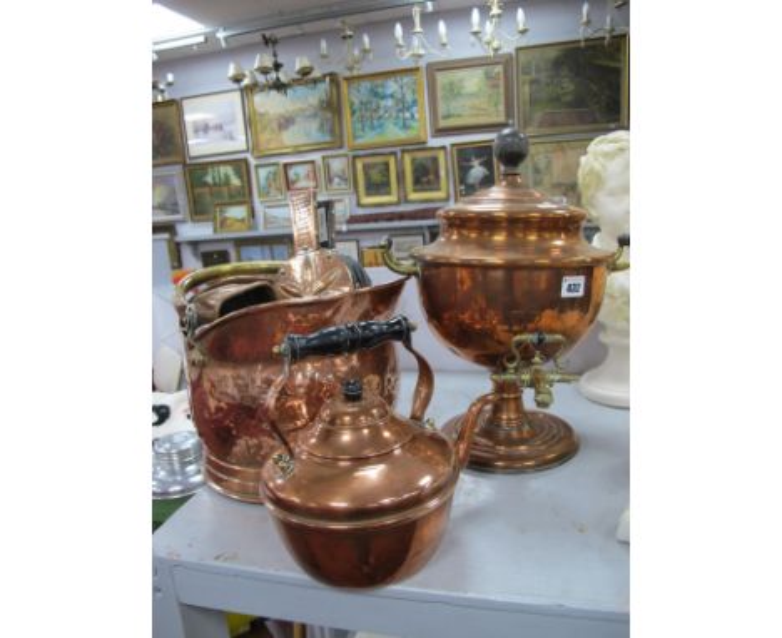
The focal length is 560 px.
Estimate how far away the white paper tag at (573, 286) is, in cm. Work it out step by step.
Endpoints: (561, 286), (585, 286)
Physical size ≈ 3.3 cm
Apparent size = 585 - 561 = 24 px
Depth = focal length × physical size / apparent size = 560 × 3.3 / 24 = 77.0 cm
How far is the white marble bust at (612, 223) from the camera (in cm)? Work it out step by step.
Endpoints: (604, 134), (603, 323)
Physical size ≈ 34.7 cm
Apparent size = √((604 - 603)² + (323 - 134)²) = 189 px
Depth = focal length × physical size / apparent size = 560 × 34.7 / 189 = 102.8 cm
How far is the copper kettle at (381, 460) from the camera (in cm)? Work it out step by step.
Endpoints: (373, 320), (373, 589)
Physical size ≈ 27.1 cm
Apparent size = 589 - 320 = 269 px
Depth = focal length × physical size / apparent size = 560 × 27.1 / 269 = 56.4 cm
